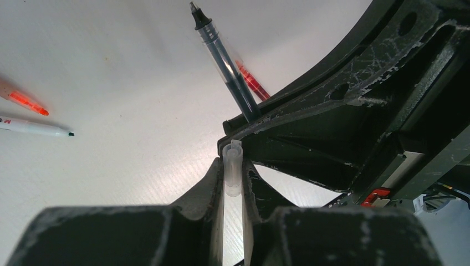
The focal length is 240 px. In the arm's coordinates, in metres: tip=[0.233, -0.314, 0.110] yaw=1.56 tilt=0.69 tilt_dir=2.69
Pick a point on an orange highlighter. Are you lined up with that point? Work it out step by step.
Orange highlighter: at (10, 93)
Spot straight below the gripper: (202, 126)
Gap right in the picture ≈ -0.147 m
Gap up in the picture ≈ 0.039 m
Picture right, in the arm's axes = (cos(yaw), sin(yaw)) = (cos(1.56), sin(1.56)) = (0.011, 1.000)
Picture up, in the arm's axes = (-sin(yaw), cos(yaw)) = (-1.000, 0.011)
Move = gap right · picture right + gap up · picture up = -0.147 · (0.011, 1.000) + 0.039 · (-1.000, 0.011) = (-0.041, -0.147) m
Target = tip + move = (0.233, -0.314) + (-0.041, -0.147) = (0.192, -0.461) m
Length of the move = √((-0.041)² + (-0.147)²) = 0.153 m
Lined up (within 0.02 m)? 0.153 ≥ 0.02, so no
